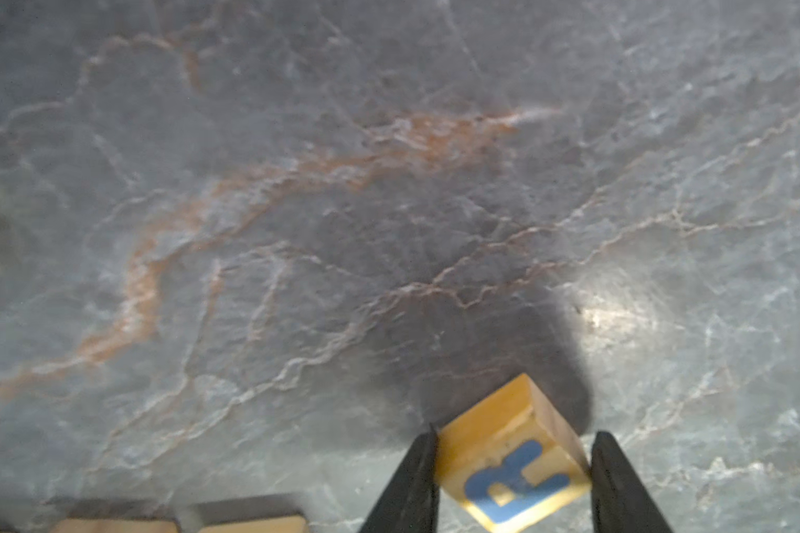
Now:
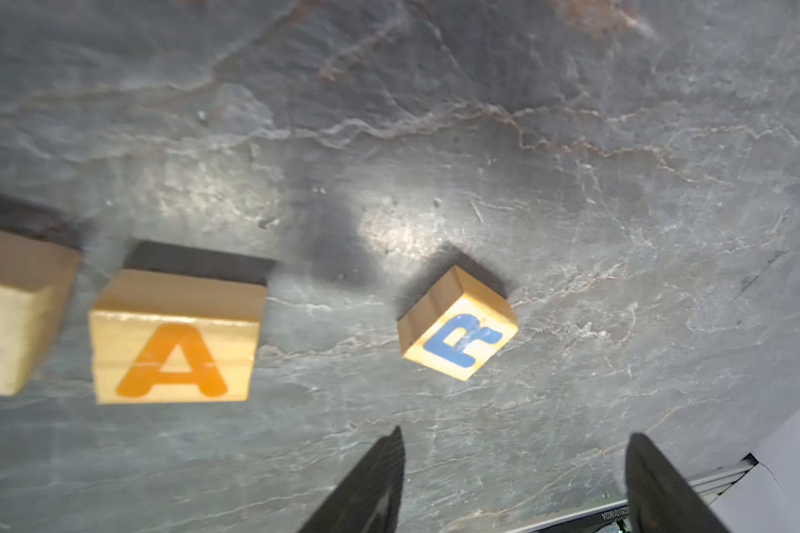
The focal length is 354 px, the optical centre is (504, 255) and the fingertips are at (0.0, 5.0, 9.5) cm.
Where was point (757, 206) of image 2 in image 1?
out of view
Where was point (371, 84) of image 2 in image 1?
[289, 327]
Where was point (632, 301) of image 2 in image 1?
[782, 410]
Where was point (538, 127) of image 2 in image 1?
[470, 279]
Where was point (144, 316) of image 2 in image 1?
out of view
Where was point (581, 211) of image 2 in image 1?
[595, 335]
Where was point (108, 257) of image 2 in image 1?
[193, 520]
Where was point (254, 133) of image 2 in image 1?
[231, 403]
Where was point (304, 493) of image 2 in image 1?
out of view
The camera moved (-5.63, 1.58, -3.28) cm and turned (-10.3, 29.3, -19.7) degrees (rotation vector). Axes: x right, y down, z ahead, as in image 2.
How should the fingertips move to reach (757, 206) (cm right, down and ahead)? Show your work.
Match in image 1: out of view, so can't triangulate
Depth by eye ≈ 16.3 cm
Right of the camera ≈ 11.7 cm
Down from the camera ≈ -2.1 cm
From the fingertips = (right, down, depth) - fingertips = (11.7, -2.1, 16.3) - (0.0, 5.0, 9.5) = (11.7, -7.1, 6.8) cm
Between the fingers? no
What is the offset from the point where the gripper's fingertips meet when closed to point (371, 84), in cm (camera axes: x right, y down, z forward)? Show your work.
Match in image 1: (289, 327)
Lens distortion: small
Without the rotation = (289, 327) rotated by (10.3, -29.3, 19.7) degrees = (-131, 110)
Disparity in x = -131 - 371 = -502 px
Pixels from centre = -131 - 504 = -635 px
Depth = (focal length · move right - pixels from centre · move ahead) / disparity = (354 · (-5.63) - (-635) · (-3.28)) / (-502) = (-1993.02 - 2082.8) / (-502) = -4075.82 / (-502) = 8.1 cm
Right of the camera ≈ -3.1 cm
Down from the camera ≈ -3.7 cm
From the fingertips = (right, down, depth) - fingertips = (-3.1, -3.7, 8.1) - (0.0, 5.0, 9.5) = (-3.1, -8.7, -1.4) cm
Between the fingers? no
